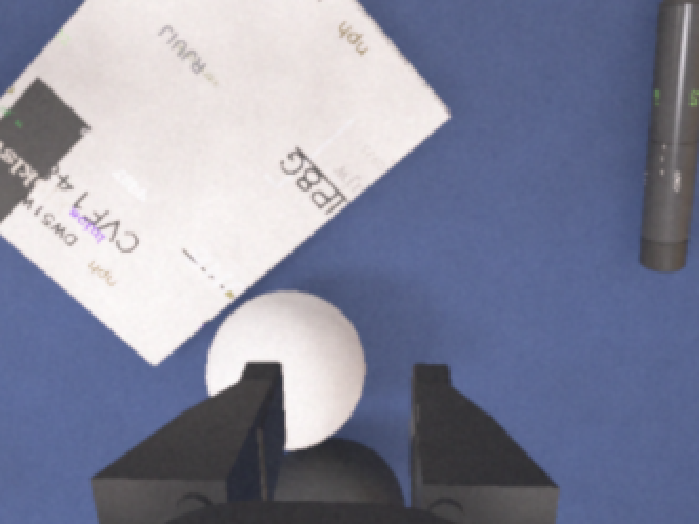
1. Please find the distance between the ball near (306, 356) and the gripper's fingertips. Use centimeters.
The fingertips are 12.1 cm from the ball near (306, 356).
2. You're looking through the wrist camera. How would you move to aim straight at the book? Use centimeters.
Adjust 7.2 cm to the left and 3.1 cm up.
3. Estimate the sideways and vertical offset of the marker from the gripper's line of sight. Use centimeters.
You'd go 11.4 cm to the right and 3.9 cm up.
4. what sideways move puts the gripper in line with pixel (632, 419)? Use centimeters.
It comes to 12.6 cm to the right.
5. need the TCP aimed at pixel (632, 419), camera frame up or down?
Should be down.
